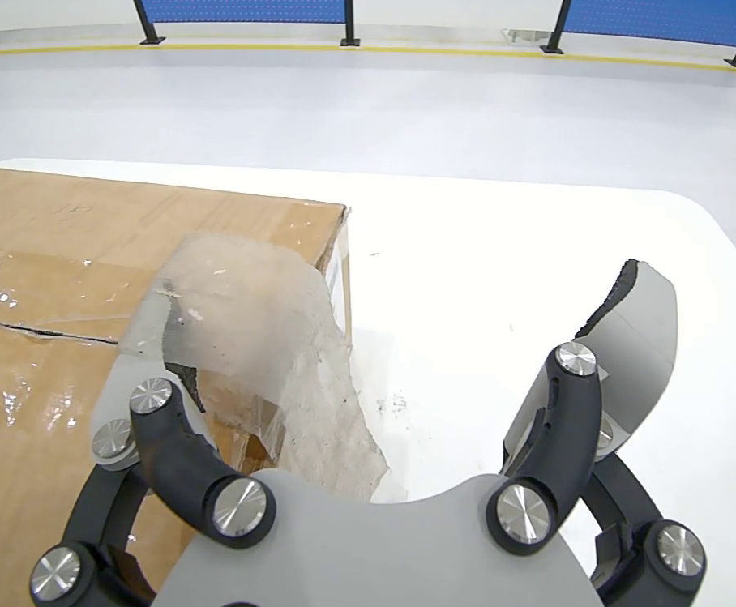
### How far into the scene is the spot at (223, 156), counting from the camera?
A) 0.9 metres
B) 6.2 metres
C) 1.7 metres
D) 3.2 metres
C

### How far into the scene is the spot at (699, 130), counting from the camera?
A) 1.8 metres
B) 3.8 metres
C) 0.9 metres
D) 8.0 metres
A

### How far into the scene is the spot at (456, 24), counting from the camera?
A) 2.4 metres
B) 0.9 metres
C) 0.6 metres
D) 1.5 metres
A

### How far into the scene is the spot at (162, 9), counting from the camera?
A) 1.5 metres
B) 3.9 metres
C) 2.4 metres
C

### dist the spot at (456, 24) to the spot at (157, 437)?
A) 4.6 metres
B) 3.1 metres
B

